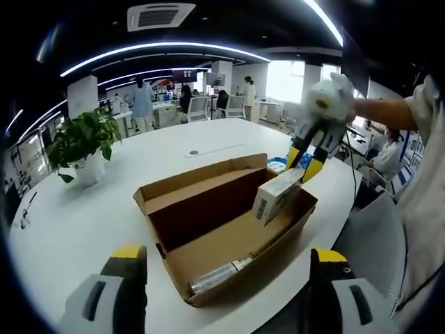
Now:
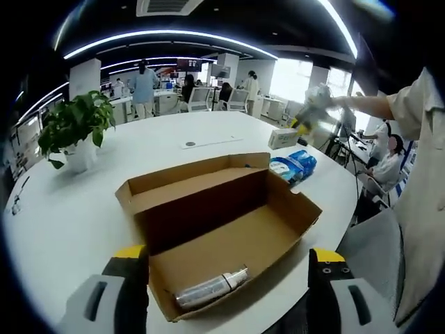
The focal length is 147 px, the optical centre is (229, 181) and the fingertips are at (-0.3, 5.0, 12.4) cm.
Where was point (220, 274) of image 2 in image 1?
[230, 262]
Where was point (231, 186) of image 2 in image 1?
[233, 186]
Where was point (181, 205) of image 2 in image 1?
[188, 205]
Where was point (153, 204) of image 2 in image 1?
[163, 205]
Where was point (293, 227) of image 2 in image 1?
[294, 218]
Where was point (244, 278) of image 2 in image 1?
[250, 262]
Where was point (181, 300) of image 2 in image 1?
[195, 288]
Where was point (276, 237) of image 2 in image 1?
[278, 227]
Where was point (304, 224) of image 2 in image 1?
[303, 214]
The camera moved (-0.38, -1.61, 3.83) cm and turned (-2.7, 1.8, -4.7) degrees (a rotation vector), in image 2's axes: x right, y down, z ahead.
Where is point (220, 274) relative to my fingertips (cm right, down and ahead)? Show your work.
Match in image 1: (230, 262)
Lens distortion: too large to triangulate
Depth by eye: about 20.7 cm
Right of the camera: about -1.5 cm
Down from the camera: about 15.4 cm
Offset = (right, down, depth) - fingertips = (-1.5, 15.4, 20.7) - (-0.3, 5.0, 12.4) = (-1.2, 10.4, 8.3) cm
Between the fingers? no
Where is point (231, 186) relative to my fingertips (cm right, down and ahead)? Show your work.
Match in image 1: (233, 186)
Lens distortion: small
Corrected for the turn = (233, 186) rotated by (2.7, -1.8, 4.7) degrees = (228, 179)
Disparity in y = 179 - 186 = -7 px, too small to triangulate
Depth by eye: about 27.5 cm
Right of the camera = (x - centre x) * depth / focal length = (231 - 229) * 27.5 / 147 = 0.4 cm
Down from the camera = (y - centre y) * depth / focal length = (186 - 181) * 27.5 / 147 = 0.9 cm
Offset = (right, down, depth) - fingertips = (0.4, 0.9, 27.5) - (-0.3, 5.0, 12.4) = (0.7, -4.1, 15.1) cm
Between the fingers? no
